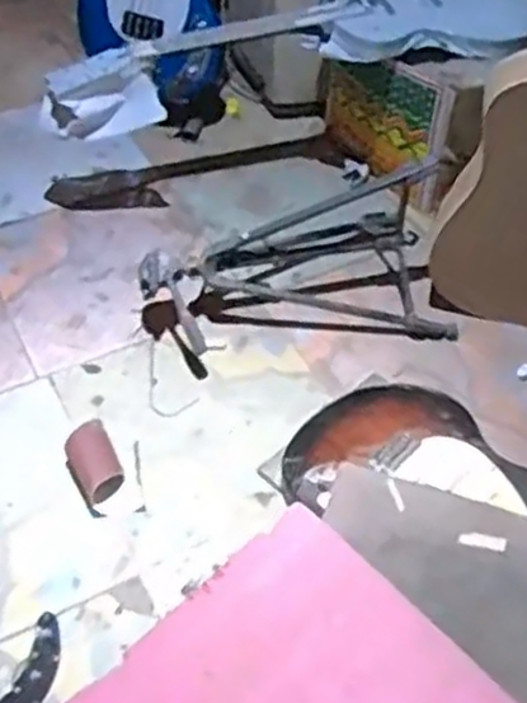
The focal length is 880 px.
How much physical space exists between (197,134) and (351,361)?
2.483 feet

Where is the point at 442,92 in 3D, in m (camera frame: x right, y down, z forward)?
(0.327, -0.473, 1.558)

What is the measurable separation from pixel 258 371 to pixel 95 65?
0.643m

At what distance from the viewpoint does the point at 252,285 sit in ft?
5.258

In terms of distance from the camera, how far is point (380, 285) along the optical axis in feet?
5.318

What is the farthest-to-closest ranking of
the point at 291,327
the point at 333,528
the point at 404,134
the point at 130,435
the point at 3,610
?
the point at 404,134 → the point at 291,327 → the point at 130,435 → the point at 3,610 → the point at 333,528

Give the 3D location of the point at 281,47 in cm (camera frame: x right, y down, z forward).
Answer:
(3.8, -66.5, 187.6)

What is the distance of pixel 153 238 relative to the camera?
1.770 m

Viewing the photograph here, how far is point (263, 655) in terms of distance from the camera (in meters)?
0.776

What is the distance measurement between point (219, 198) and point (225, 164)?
133 millimetres

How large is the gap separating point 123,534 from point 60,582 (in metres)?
0.106

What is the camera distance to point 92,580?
4.148ft

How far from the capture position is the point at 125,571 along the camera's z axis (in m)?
1.274

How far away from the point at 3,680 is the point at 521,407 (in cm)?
88.5

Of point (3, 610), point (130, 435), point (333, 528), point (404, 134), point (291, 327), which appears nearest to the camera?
point (333, 528)

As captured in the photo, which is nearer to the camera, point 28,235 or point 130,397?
point 130,397

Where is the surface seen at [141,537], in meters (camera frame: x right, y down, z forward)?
(-0.174, 0.264, 1.302)

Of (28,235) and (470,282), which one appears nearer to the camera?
(470,282)

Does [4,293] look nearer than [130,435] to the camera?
No

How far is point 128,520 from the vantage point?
4.317 feet

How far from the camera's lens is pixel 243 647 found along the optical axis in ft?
2.551

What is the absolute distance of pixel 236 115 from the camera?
6.466 feet

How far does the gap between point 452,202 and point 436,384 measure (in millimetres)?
313
